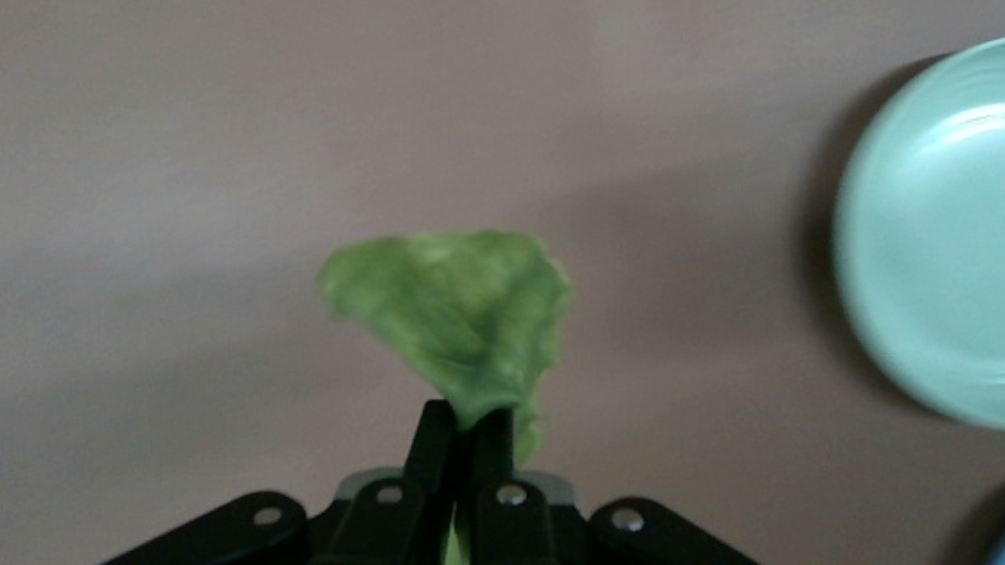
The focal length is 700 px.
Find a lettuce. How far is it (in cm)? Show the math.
Position in the image: (452, 306)
Edges: (416, 370), (536, 239)
Size in the image = sqrt((536 - 416)**2 + (370 - 239)**2) = 178 px
Real size ~ 4.2 cm
Depth = focal length * real size / size in the image = 700 * 4.2 / 178 = 16.5 cm
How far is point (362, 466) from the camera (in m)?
0.368
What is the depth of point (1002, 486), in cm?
37.5
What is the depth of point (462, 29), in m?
0.365
